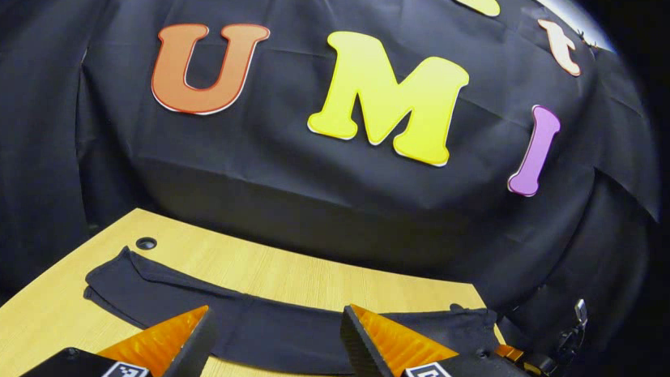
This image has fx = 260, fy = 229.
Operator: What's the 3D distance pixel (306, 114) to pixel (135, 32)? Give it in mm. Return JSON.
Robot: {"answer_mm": 614}
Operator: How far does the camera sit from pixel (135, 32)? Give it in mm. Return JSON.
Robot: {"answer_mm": 455}
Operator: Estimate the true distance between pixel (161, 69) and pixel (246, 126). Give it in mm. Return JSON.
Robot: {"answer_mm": 326}
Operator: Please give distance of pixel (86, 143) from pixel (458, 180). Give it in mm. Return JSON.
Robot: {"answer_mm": 1134}
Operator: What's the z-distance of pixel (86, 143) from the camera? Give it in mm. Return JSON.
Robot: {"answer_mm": 535}
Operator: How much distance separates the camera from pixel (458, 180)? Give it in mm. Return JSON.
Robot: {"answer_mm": 637}
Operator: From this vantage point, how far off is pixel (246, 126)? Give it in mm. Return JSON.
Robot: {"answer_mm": 585}
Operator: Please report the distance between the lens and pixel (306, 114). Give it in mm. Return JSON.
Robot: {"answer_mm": 581}
